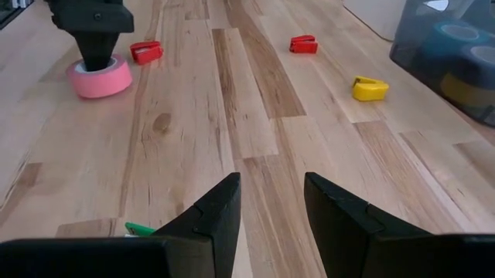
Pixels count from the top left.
how much further forward from the fingertips to the yellow stapler at (370, 89)
Answer in a sentence.
Answer: To be level with the yellow stapler at (370, 89), the gripper must still advance 19.7 centimeters.
In the gripper's own coordinates, how far up or down is the yellow stapler at (370, 89) from its approach axis? Answer in a sentence.
Answer: In the wrist camera image, the vertical offset of the yellow stapler at (370, 89) from the gripper's pointing line is 0.8 centimeters up.
How far to the left or right of where the gripper is pointing is the yellow stapler at (370, 89)? Answer in a sentence.
Answer: I need to move sideways to line up with the yellow stapler at (370, 89), and the move is 12.4 centimeters right.
